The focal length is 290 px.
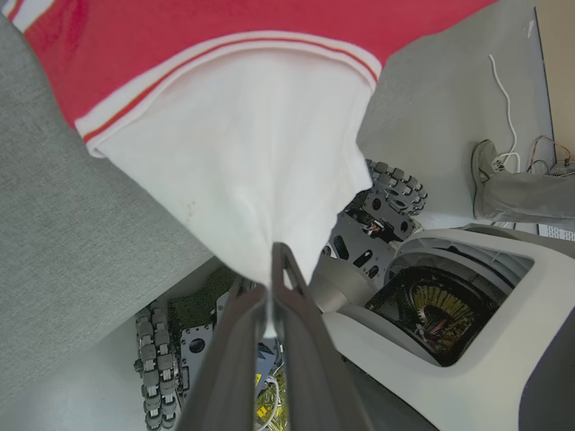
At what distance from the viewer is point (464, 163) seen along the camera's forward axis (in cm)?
125.5

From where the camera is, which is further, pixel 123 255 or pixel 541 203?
pixel 541 203

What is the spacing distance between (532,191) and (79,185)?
1481 millimetres

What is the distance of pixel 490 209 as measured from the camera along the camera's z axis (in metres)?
1.33

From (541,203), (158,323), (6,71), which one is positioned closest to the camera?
(6,71)

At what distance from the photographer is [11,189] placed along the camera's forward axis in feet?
0.49

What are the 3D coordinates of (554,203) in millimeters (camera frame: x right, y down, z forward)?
(969, -42, 1100)

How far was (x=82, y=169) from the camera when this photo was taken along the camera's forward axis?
0.17m

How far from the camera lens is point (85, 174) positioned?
0.17 meters

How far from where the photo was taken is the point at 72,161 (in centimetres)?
16.4

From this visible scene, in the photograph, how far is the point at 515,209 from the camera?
122.9 cm

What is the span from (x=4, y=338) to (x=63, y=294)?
38mm

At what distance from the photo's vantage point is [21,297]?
0.476 feet

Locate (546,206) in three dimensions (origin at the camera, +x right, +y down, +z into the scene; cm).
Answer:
(95.9, -3.4, 112.2)

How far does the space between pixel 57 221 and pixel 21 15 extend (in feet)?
0.38

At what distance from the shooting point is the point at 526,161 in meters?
1.56

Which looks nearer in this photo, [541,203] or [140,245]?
[140,245]

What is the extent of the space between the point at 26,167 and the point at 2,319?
0.283 ft

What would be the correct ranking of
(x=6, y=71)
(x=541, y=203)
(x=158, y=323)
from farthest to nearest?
(x=541, y=203)
(x=158, y=323)
(x=6, y=71)

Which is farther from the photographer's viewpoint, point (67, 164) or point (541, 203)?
point (541, 203)

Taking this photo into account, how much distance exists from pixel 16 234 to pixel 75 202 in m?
0.04

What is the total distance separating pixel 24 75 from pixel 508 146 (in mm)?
1800

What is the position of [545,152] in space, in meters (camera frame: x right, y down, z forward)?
(1.402, -0.340, 1.656)
